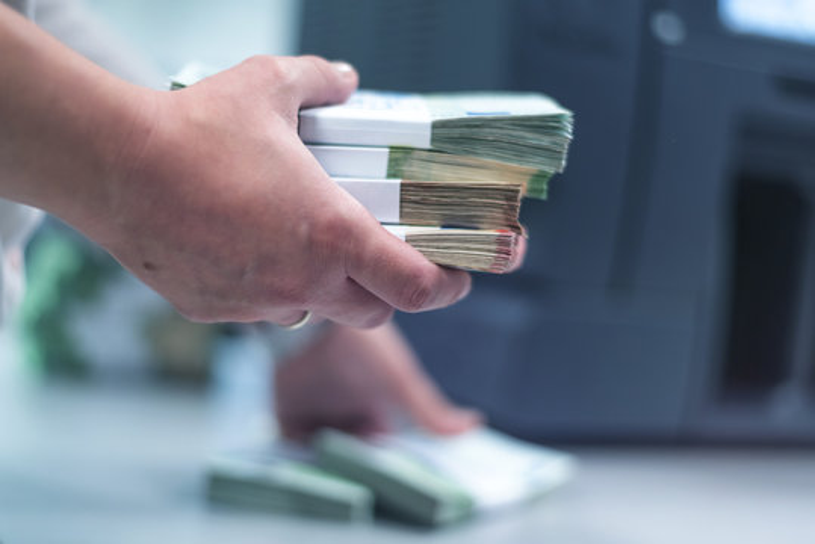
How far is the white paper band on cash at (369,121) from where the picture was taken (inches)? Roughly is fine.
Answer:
16 in
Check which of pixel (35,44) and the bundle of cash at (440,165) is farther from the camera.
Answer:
the bundle of cash at (440,165)
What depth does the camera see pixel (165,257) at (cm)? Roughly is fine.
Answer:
39 cm
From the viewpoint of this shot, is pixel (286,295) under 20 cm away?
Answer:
no
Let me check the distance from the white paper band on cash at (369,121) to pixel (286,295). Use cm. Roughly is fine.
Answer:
7 cm
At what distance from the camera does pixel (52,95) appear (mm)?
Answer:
358 mm
